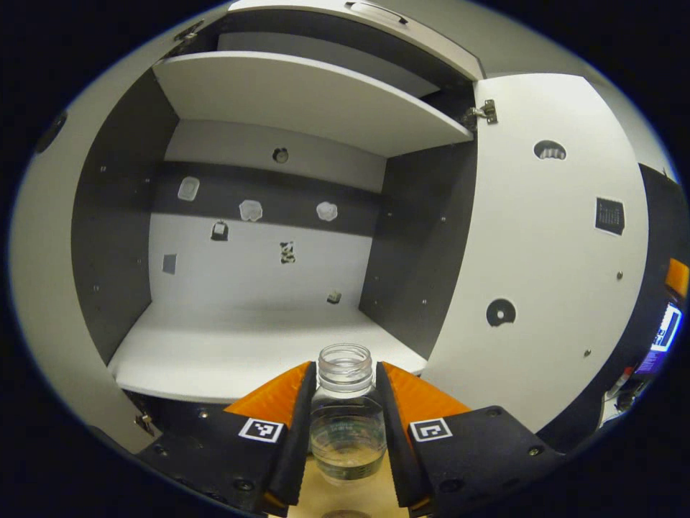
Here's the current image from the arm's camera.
the open cabinet at [261, 216] z-depth: 39.2 centimetres.
